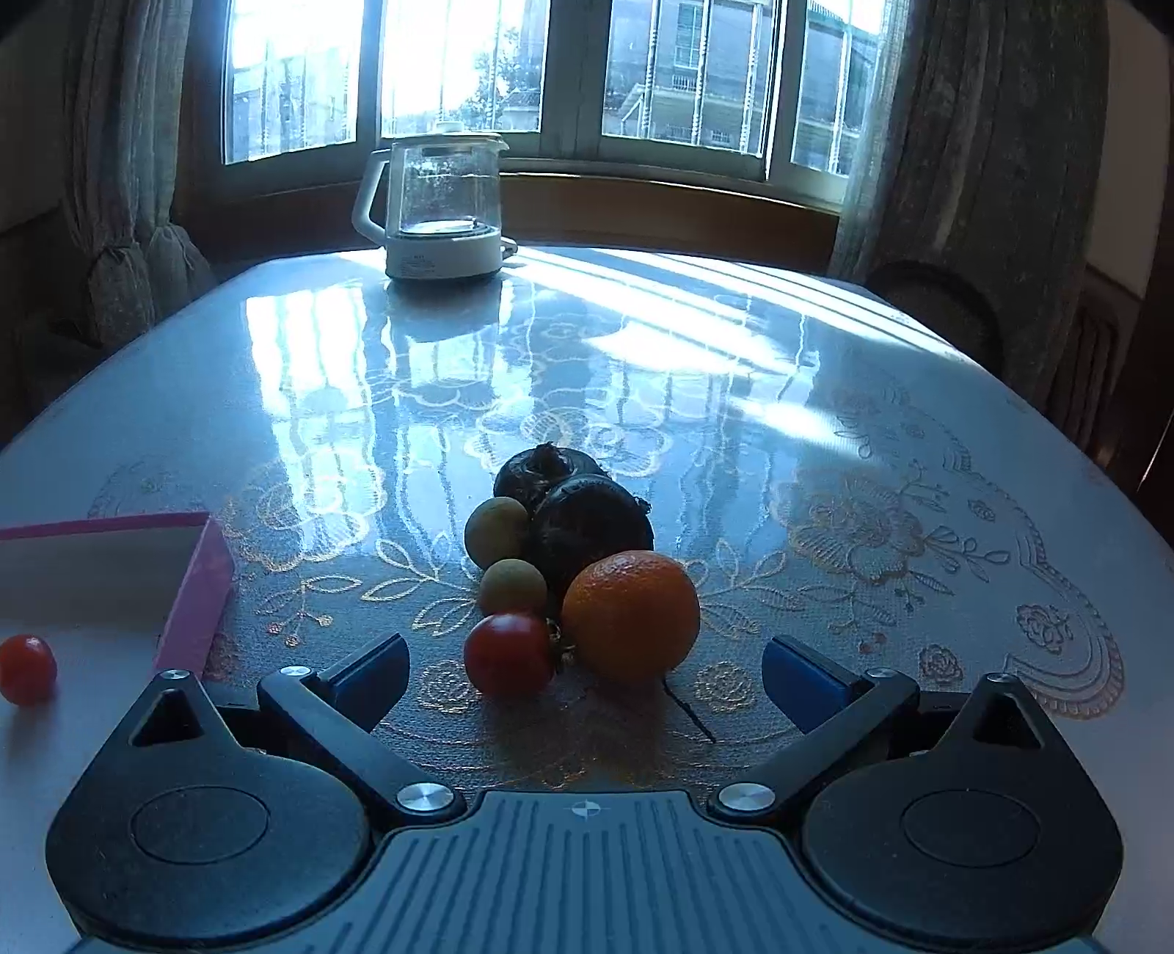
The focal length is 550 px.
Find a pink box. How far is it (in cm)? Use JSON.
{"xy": [124, 597], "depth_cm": 16.5}
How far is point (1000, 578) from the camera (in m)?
0.22
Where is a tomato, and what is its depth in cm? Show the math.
Position in the image: (507, 647)
Opposite edges: (464, 655), (551, 655)
Apparent size = 551 - 464 = 87 px
Actual size ≈ 2.5 cm
Distance = focal length · actual size / apparent size = 550 · 2.5 / 87 = 15.8 cm
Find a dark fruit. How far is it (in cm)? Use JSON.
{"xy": [540, 468], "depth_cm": 21.9}
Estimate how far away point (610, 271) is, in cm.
61.0
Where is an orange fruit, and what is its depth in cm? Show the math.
Position in the image: (629, 610)
Opposite edges: (576, 650), (691, 580)
Apparent size = √((691 - 576)² + (650 - 580)²) = 135 px
Actual size ≈ 3.9 cm
Distance = focal length · actual size / apparent size = 550 · 3.9 / 135 = 15.9 cm
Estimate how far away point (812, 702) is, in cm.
10.8
